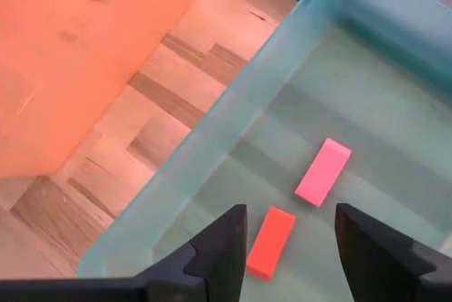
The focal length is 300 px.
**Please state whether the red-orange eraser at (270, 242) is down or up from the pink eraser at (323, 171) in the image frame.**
down

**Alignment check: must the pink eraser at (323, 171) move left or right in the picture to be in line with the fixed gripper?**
left

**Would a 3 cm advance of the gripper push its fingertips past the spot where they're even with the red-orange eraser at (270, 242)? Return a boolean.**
False

